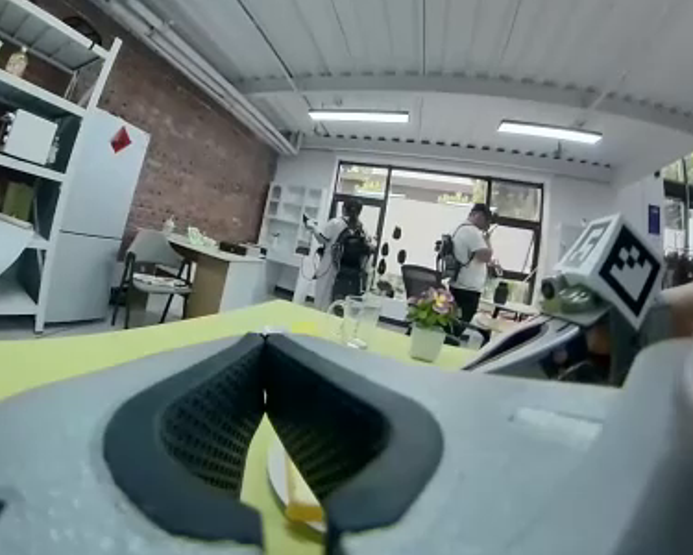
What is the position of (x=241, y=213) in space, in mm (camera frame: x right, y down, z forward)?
(-1625, -963, 4068)

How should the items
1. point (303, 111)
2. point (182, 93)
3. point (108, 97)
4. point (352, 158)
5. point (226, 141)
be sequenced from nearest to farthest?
point (108, 97) < point (182, 93) < point (226, 141) < point (303, 111) < point (352, 158)

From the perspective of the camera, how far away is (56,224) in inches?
40.99

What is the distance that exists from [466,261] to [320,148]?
3.19 meters

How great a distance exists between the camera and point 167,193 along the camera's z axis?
2.51 meters

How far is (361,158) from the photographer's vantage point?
15.157 feet

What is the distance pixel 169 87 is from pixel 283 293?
12.245 ft

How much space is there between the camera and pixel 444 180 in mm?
4640

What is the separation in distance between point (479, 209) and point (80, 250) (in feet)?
11.10

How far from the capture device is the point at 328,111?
9.562ft

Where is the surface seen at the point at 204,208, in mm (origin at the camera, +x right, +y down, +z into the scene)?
(-1811, -842, 3189)

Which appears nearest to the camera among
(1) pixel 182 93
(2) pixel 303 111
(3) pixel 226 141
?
(1) pixel 182 93

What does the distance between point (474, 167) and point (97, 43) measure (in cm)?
520.8

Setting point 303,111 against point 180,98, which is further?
point 303,111

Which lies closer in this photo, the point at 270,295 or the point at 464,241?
the point at 464,241

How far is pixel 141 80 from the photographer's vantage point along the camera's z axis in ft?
5.46

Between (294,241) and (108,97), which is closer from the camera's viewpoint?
(108,97)

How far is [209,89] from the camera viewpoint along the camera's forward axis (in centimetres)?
241.8

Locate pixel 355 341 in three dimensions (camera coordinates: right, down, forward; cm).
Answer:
(2.1, 13.6, 62.8)

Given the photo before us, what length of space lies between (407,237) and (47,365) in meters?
4.90

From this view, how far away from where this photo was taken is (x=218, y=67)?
249.5 centimetres

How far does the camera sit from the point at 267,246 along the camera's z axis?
461.6cm

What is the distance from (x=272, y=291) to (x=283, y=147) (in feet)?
8.37
